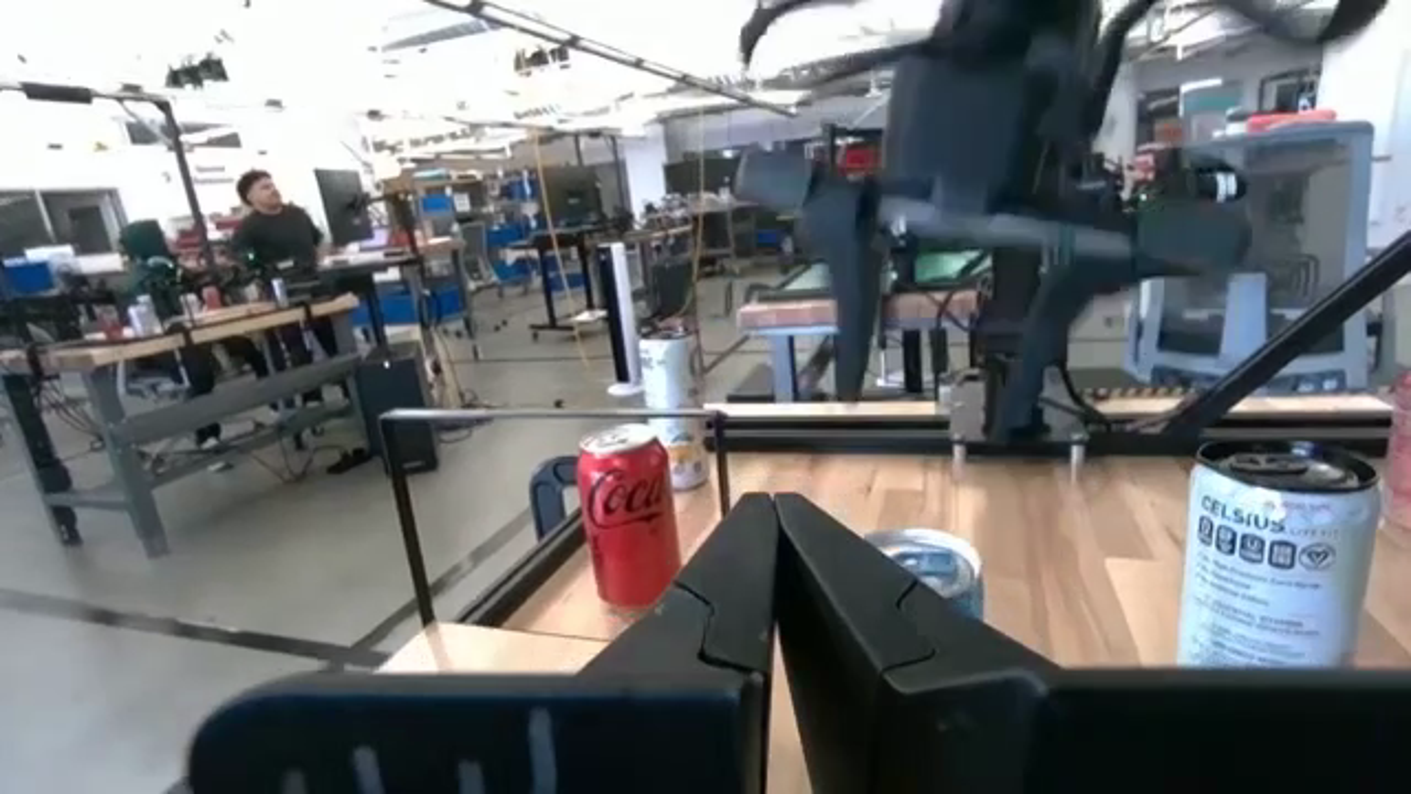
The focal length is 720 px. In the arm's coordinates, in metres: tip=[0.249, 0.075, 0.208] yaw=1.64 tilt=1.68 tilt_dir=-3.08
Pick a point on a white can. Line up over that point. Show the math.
White can: at (1275, 550)
Where the gripper would land: below the image
Gap right in the image ≈ 0.185 m
Gap up in the image ≈ 0.135 m
Image right, in the arm's axes = (cos(yaw), sin(yaw)) = (cos(1.64), sin(1.64)) = (-0.069, 0.998)
Image up, in the arm's axes = (-sin(yaw), cos(yaw)) = (-0.998, -0.069)
Move = gap right × image right + gap up × image up = 0.185 × (-0.069, 0.998) + 0.135 × (-0.998, -0.069) = (-0.147, 0.175) m
Target = tip + move = (0.249, 0.075) + (-0.147, 0.175) = (0.102, 0.250) m
Distance to move = √((-0.147)² + 0.175²) = 0.229 m
Lined up before moving (within 0.02 m)? 0.229 ≥ 0.02, so no
